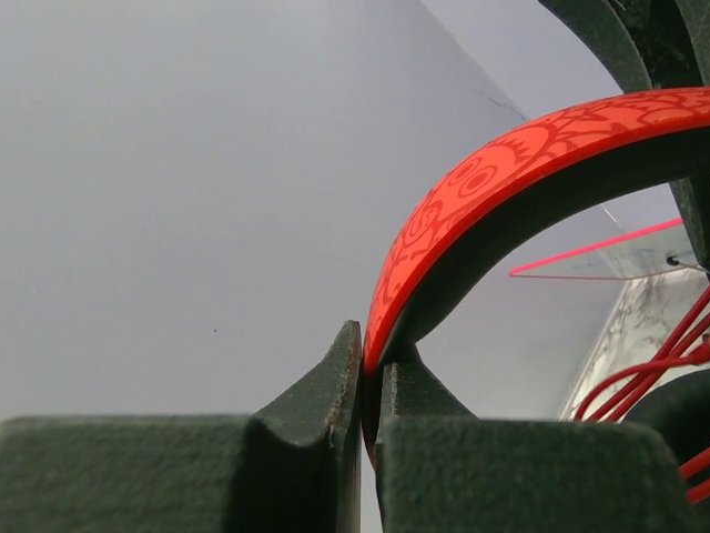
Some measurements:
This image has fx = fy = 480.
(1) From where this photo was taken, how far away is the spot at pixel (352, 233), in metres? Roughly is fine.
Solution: 0.67 m from the camera.
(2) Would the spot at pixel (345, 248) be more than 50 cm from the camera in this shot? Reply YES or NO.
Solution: YES
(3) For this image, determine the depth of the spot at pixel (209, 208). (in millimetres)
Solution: The camera is 609 mm from the spot at pixel (209, 208).
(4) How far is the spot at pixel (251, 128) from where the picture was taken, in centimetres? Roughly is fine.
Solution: That's 65 cm.
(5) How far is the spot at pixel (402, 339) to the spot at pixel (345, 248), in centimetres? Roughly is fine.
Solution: Just about 56 cm.
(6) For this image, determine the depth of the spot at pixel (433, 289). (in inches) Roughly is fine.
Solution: The spot at pixel (433, 289) sits about 4 in away.
